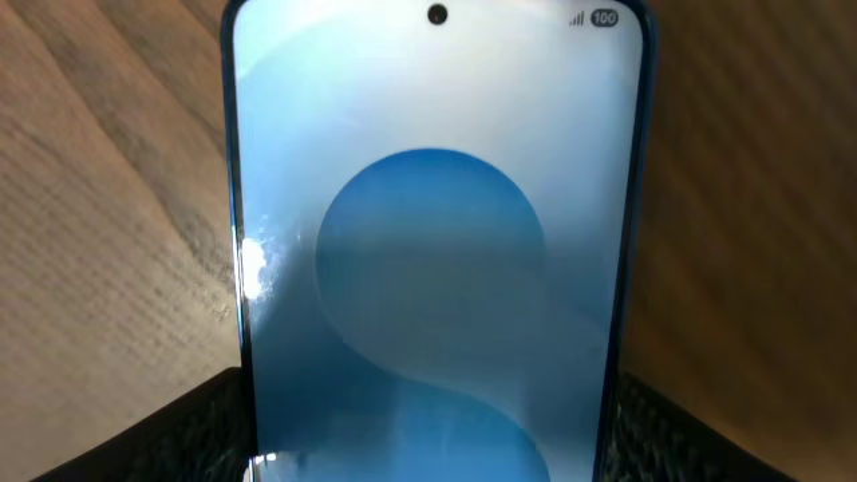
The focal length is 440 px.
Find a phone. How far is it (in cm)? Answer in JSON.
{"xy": [435, 119], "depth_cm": 7.4}
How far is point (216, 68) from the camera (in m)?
0.087
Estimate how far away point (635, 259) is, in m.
0.090
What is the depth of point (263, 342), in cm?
8.2
